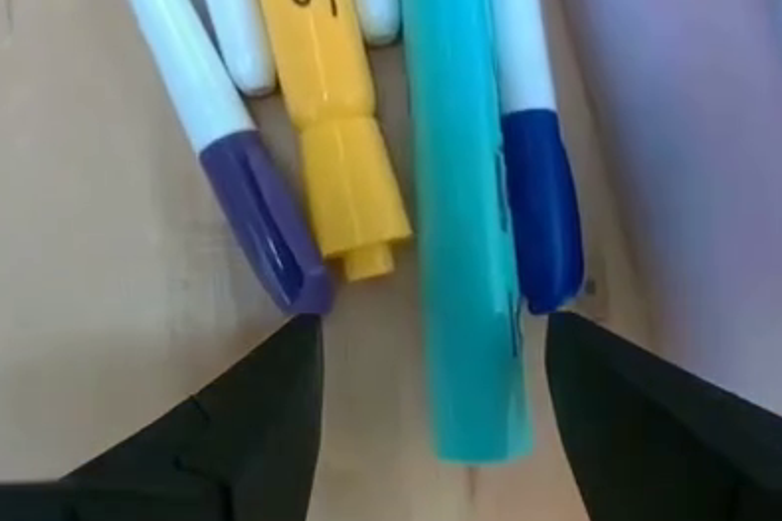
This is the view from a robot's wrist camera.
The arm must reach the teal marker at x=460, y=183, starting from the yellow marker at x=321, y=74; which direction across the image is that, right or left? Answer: right
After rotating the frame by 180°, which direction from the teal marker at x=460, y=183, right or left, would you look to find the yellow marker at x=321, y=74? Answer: right
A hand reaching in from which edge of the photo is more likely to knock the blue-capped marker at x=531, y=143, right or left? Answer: right
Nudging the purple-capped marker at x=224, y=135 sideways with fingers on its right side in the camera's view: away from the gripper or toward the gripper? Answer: away from the gripper
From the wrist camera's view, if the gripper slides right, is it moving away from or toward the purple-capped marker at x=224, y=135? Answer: away from
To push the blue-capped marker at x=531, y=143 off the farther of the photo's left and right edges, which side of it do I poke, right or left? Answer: right
